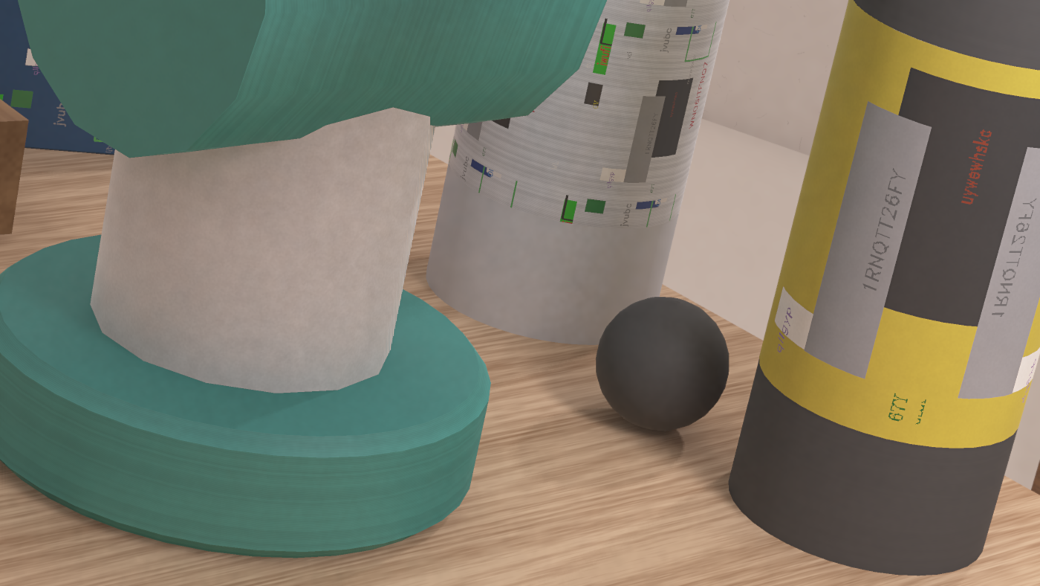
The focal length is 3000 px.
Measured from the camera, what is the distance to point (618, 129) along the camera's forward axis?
3.022ft

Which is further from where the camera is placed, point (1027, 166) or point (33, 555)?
point (1027, 166)

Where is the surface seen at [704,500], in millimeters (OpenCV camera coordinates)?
(53, 59, 858)

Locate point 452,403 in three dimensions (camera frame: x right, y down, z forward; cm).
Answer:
(-1.8, 2.9, 79.8)

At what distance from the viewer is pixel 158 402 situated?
761 mm

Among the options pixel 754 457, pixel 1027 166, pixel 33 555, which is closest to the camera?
pixel 33 555

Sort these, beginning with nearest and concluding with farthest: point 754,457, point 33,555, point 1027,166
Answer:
point 33,555, point 1027,166, point 754,457

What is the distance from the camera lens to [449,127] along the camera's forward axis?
385.3 centimetres

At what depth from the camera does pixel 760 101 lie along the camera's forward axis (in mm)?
4061

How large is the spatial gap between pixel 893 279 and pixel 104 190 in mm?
301

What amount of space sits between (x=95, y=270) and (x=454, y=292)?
0.509 ft

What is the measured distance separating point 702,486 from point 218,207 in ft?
0.60

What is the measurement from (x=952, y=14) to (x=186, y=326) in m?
0.21

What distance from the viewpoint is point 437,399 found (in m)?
0.80

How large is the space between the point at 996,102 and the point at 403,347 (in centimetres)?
17.4

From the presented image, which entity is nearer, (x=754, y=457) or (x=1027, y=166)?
(x=1027, y=166)

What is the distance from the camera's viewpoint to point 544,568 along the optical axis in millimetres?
798

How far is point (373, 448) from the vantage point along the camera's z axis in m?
0.77

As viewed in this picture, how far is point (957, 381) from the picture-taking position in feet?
2.68

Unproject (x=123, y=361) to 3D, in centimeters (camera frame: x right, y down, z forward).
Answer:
(-10.3, 1.8, 78.0)

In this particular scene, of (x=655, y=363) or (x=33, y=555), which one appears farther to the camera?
(x=655, y=363)

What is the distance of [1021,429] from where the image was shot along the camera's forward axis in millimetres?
3290
